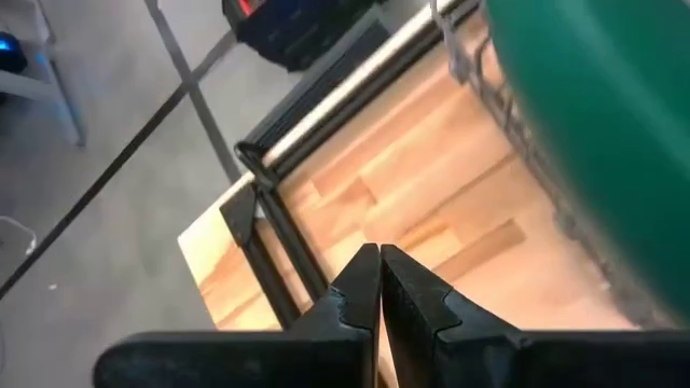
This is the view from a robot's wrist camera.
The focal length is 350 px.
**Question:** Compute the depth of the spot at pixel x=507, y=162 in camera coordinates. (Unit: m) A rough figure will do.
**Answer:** It's roughly 0.33m from the lens.

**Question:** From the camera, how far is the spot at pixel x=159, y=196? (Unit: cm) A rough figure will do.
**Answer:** Around 178cm.

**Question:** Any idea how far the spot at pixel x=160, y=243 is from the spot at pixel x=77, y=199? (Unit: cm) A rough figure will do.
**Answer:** Straight line: 78cm.

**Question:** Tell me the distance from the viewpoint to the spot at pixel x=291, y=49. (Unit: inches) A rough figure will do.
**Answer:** It's 50in away.

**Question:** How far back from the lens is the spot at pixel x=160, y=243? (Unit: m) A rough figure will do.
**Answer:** About 1.77m from the camera.

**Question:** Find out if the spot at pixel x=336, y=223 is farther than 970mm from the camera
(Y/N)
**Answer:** N.

